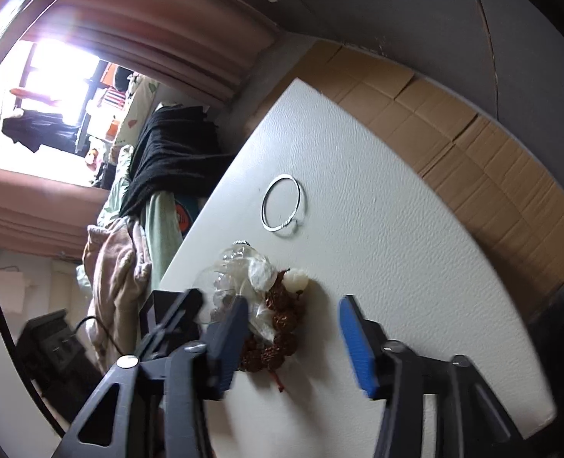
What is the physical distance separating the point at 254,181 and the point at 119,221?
0.66m

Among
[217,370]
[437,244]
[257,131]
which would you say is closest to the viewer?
[217,370]

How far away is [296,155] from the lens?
202 mm

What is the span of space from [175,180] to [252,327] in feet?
2.11

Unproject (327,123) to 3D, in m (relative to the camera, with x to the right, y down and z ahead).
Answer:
(0.037, -0.088, 0.182)

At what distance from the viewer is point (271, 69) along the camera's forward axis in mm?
1165

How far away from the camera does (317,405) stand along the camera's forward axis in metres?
0.14

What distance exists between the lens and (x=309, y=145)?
0.633ft

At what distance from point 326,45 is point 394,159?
112.5 centimetres

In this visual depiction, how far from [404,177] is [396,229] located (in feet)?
0.11

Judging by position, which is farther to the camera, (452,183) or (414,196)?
(452,183)

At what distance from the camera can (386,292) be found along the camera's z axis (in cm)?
12.5

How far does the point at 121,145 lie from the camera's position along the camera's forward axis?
1354 millimetres

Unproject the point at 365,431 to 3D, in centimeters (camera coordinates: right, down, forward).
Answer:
(5.4, 13.2, 10.6)

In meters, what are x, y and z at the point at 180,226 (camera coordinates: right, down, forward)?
(-0.285, -0.009, 0.625)

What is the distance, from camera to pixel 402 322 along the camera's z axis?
113 millimetres

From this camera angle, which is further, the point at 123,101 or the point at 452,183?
the point at 123,101

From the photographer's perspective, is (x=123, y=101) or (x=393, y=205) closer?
(x=393, y=205)

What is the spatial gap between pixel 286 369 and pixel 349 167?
0.533ft

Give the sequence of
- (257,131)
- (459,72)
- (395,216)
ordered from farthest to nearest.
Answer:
(459,72) → (257,131) → (395,216)

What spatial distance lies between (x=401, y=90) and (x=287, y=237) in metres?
0.69

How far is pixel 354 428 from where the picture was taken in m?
0.11

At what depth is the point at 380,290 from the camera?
12.8cm
